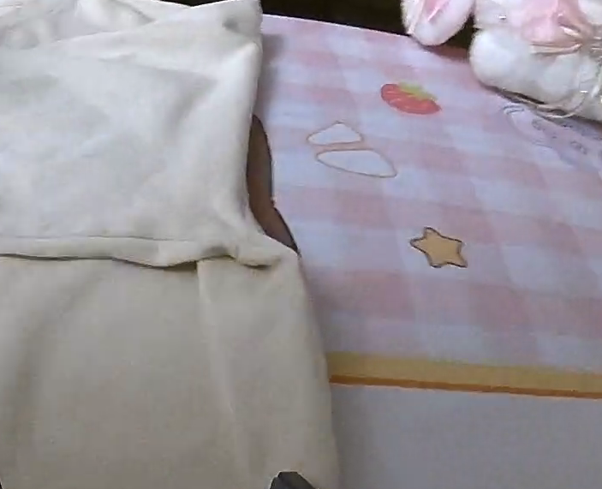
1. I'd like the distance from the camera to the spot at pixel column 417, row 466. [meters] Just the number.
0.190
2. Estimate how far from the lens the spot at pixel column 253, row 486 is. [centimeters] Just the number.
16.9
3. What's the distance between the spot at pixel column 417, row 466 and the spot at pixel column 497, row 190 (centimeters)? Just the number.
17.2
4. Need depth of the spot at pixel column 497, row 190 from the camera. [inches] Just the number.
12.5
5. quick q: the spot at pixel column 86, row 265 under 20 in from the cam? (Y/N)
Y
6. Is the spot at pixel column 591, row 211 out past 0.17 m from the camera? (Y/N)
Y
